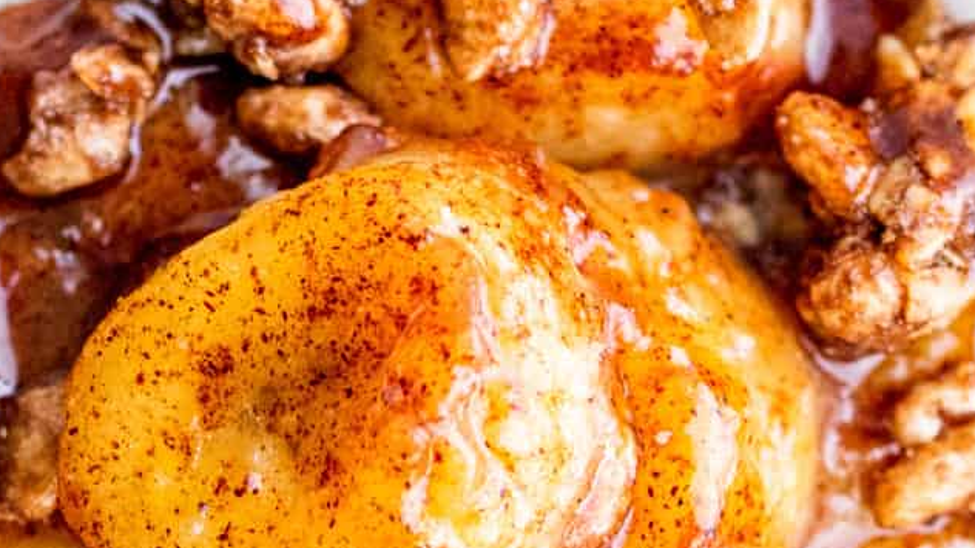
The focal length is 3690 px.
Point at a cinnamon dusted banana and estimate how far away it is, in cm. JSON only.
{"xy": [446, 426], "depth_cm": 22.2}
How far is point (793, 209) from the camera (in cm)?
25.2
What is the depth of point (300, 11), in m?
0.24
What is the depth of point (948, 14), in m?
0.25
